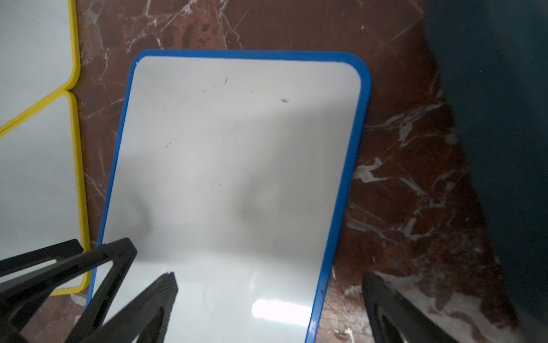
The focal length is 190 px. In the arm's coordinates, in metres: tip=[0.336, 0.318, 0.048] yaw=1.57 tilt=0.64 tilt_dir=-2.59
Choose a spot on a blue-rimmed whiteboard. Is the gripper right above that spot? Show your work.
Blue-rimmed whiteboard: at (240, 129)
Going straight down, the gripper lands at: (288, 257)
Gap right in the image ≈ -0.036 m
Gap up in the image ≈ 0.085 m
Image right, in the arm's axes = (cos(yaw), sin(yaw)) = (cos(1.57), sin(1.57)) = (0.001, 1.000)
Image up, in the arm's axes = (-sin(yaw), cos(yaw)) = (-1.000, 0.001)
Move = gap right × image right + gap up × image up = -0.036 × (0.001, 1.000) + 0.085 × (-1.000, 0.001) = (-0.085, -0.036) m
Goal = tip + move = (0.336, 0.318) + (-0.085, -0.036) = (0.251, 0.282) m
Distance to move = √((-0.085)² + (-0.036)²) = 0.092 m
Lined up (within 0.02 m)? 0.092 ≥ 0.02, so no
